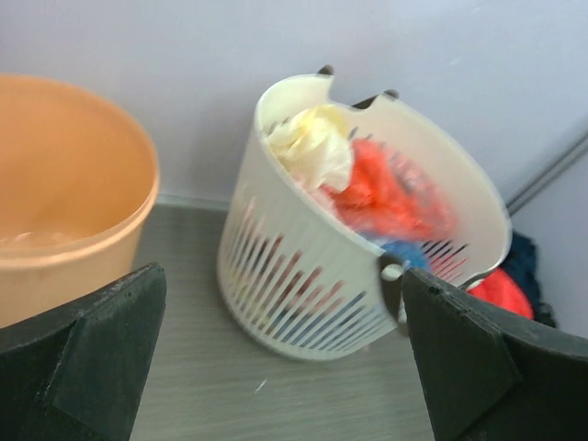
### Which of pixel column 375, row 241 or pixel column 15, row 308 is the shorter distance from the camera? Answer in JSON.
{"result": "pixel column 15, row 308"}

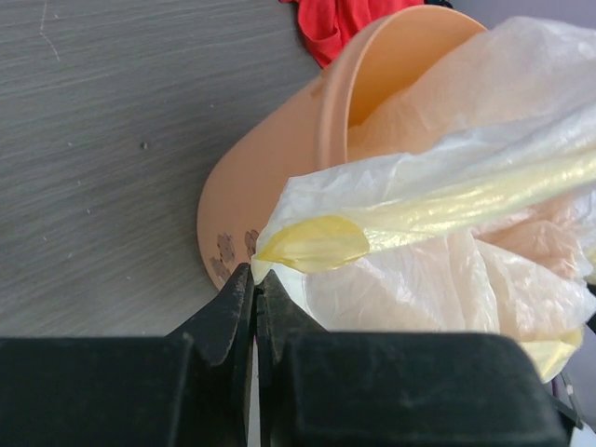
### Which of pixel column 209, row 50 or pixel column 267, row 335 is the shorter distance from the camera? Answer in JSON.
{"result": "pixel column 267, row 335"}

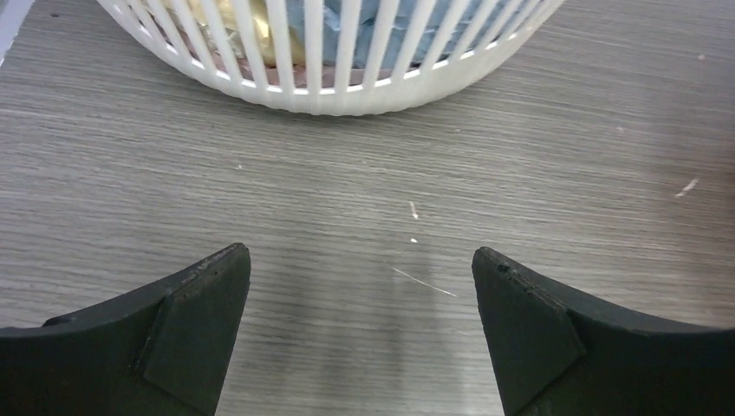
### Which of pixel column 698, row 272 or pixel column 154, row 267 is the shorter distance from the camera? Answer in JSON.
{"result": "pixel column 154, row 267"}

